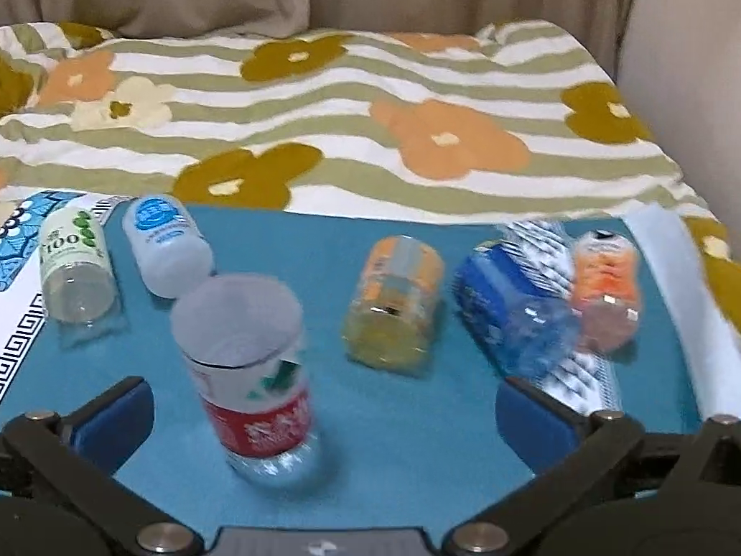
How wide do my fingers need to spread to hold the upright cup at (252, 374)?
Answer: approx. 0.052 metres
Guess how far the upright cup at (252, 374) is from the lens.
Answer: approx. 0.231 metres
